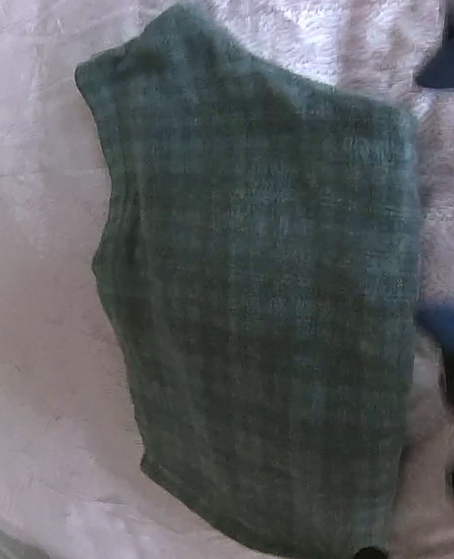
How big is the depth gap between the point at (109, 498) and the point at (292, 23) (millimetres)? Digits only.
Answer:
251
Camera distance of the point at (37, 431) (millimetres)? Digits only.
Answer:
508
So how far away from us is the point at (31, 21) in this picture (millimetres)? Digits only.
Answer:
349
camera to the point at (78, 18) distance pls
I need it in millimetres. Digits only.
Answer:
312
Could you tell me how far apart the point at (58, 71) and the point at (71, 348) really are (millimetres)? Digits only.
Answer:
251
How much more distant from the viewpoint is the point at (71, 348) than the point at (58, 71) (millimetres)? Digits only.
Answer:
71
